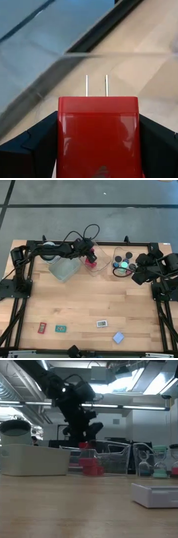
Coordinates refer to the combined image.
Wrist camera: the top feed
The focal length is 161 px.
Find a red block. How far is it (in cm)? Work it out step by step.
Position in the image: (97, 129)
Edge pixels: (57, 137), (139, 137)
Apparent size = 139 − 57 = 82 px
True size ≈ 4.3 cm
Depth = focal length × true size ÷ apparent size = 161 × 4.3 ÷ 82 = 8.4 cm
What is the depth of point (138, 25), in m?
0.266
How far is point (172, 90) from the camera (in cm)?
21.0
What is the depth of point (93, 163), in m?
0.080
